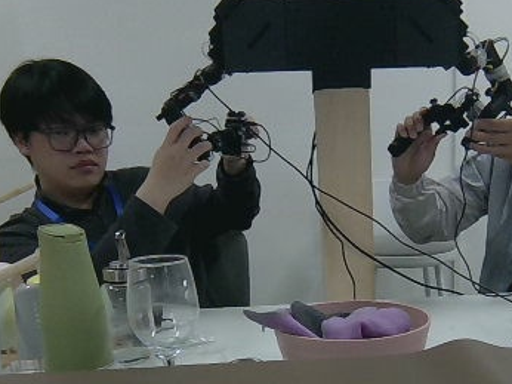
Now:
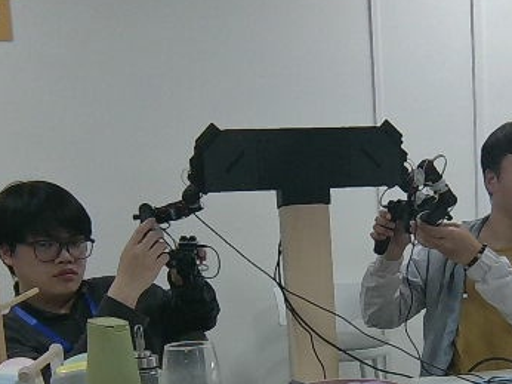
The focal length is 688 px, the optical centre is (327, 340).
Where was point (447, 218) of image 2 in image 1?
[508, 112]
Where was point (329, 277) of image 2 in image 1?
[366, 177]
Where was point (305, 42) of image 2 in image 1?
out of view
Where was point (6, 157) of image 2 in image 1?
[52, 34]
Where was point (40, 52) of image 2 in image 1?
out of view
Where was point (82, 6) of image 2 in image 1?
out of view
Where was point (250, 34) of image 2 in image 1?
out of view
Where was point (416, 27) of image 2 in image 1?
out of view
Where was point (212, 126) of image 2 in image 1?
out of view
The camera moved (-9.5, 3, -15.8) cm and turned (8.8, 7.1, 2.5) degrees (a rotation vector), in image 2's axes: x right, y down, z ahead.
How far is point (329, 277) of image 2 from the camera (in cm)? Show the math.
Same point in image 1: (366, 177)
Lens distortion: small
Without the rotation = (366, 177) rotated by (-8.8, -7.1, -2.5) degrees = (276, 286)
Parallax in x = 276 - 329 = -53 px
Pixels from centre = 276 - 327 = -51 px
Depth = (focal length * move right - pixels from centre * move ahead) / parallax = (688 * (-9.5) - (-51) * (-15.8)) / (-53) = (-6536 - 805.8) / (-53) = -7341.8 / (-53) = 138.5 cm
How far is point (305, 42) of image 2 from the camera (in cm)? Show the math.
Same point in image 1: out of view, so can't triangulate
Estimated depth: about 258.5 cm
